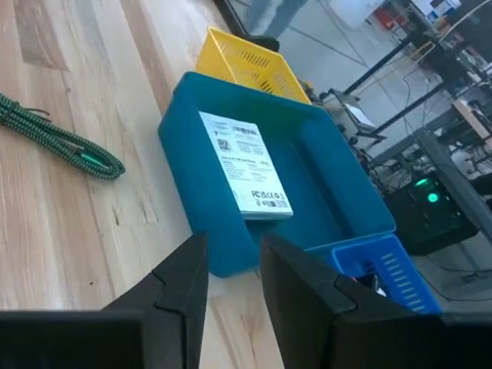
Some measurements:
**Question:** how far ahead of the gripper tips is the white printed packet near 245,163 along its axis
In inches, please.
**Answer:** about 8.9 in

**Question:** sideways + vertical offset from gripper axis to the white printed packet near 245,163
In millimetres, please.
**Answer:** right: 32 mm and down: 40 mm

